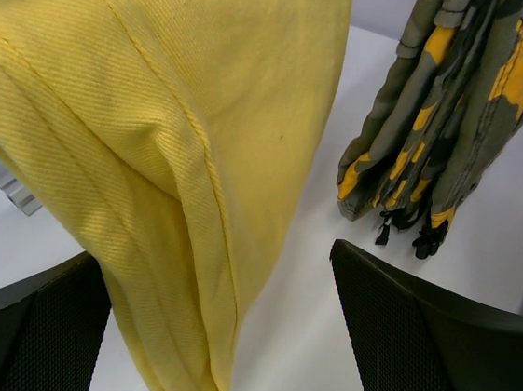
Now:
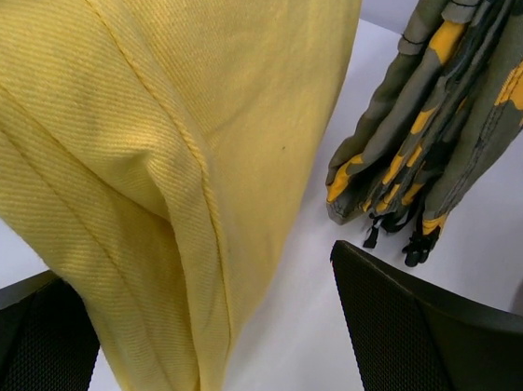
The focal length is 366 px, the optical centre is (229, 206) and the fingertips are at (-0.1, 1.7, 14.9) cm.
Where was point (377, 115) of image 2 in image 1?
[380, 115]
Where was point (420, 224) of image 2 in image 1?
[429, 218]
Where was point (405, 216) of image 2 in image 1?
[415, 213]
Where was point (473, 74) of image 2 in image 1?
[466, 73]
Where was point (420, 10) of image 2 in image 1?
[414, 18]
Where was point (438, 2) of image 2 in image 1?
[430, 10]
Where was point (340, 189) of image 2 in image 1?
[350, 187]
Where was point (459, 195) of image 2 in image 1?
[464, 188]
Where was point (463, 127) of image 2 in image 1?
[462, 122]
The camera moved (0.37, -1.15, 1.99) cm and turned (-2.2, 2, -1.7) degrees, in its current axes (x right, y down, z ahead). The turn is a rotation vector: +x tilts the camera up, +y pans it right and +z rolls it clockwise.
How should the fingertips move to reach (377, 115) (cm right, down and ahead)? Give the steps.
Match in image 1: (380, 115)
Lens distortion: small
Corrected for the turn = (380, 115) rotated by (2.2, -2, 1.7) degrees = (369, 106)
Disparity in y = 106 - 115 = -9 px, too small to triangulate
Depth by eye ≈ 23.5 cm
Right of the camera = (x - centre x) · depth / focal length = (377 - 229) · 23.5 / 366 = 9.5 cm
Down from the camera = (y - centre y) · depth / focal length = (115 - 206) · 23.5 / 366 = -5.8 cm
From the fingertips = (right, down, depth) - fingertips = (9.5, -5.8, 23.5) - (-0.1, 1.7, 14.9) = (9.6, -7.5, 8.6) cm
Would the fingertips close on that exact spot? no
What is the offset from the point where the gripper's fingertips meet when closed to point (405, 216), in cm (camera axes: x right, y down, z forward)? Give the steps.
Match in image 1: (415, 213)
Lens distortion: small
Corrected for the turn = (415, 213) rotated by (2.2, -2, 1.7) degrees = (399, 204)
Disparity in y = 204 - 216 = -12 px
Pixels from centre = 204 - 206 = -2 px
Depth = (focal length · move down - pixels from centre · move ahead) / disparity = (366 · (-1.15) - (-2) · 1.99) / (-12) = (-420.9 - (-3.98)) / (-12) = -416.92 / (-12) = 34.7 cm
Right of the camera = (x - centre x) · depth / focal length = (405 - 229) · 34.7 / 366 = 16.7 cm
Down from the camera = (y - centre y) · depth / focal length = (216 - 206) · 34.7 / 366 = 0.9 cm
From the fingertips = (right, down, depth) - fingertips = (16.7, 0.9, 34.7) - (-0.1, 1.7, 14.9) = (16.8, -0.8, 19.8) cm
Would the fingertips close on that exact spot? no
